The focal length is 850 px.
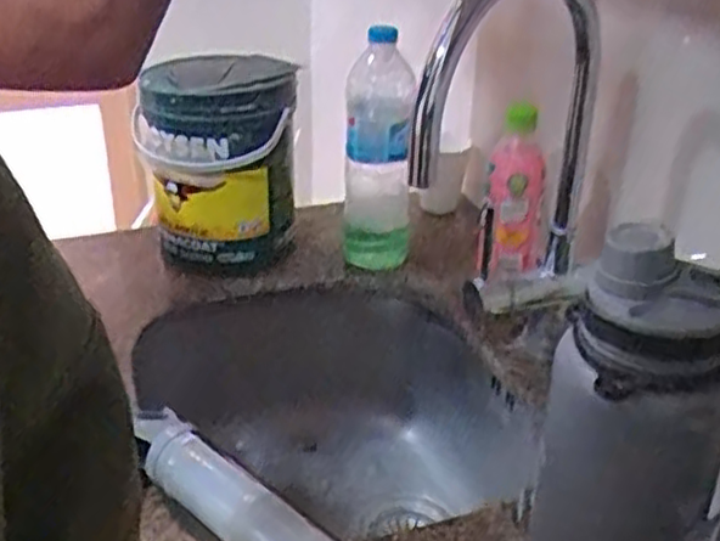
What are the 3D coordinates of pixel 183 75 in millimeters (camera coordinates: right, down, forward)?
(-197, -217, 944)

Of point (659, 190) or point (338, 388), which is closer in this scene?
point (659, 190)

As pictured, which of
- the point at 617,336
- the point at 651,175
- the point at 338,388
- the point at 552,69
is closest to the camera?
the point at 617,336

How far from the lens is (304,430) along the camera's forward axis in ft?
3.477

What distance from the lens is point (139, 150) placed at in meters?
0.952

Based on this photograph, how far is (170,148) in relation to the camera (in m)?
0.927

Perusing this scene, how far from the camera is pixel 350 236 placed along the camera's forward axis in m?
1.025

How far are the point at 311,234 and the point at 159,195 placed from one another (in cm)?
21.3

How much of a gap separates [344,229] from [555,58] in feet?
1.060

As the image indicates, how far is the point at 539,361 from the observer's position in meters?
0.830

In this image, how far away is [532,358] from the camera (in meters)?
0.838

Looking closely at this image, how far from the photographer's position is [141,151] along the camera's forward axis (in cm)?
95.1

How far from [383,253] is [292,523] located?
0.475 m

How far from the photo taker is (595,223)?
981mm

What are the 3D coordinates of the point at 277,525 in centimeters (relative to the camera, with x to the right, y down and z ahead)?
(-5.7, 17.7, 58.7)

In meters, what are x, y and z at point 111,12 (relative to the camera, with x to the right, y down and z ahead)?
(-0.124, -0.128, 0.421)

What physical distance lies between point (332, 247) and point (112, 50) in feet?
2.088

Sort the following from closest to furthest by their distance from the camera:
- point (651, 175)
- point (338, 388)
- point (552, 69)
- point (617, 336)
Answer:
point (617, 336) < point (552, 69) < point (651, 175) < point (338, 388)

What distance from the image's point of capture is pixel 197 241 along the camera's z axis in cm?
96.3

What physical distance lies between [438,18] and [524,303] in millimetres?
522

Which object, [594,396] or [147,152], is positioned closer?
[594,396]

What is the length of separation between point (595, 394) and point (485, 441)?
0.555m

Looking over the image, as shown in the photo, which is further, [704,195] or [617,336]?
[704,195]
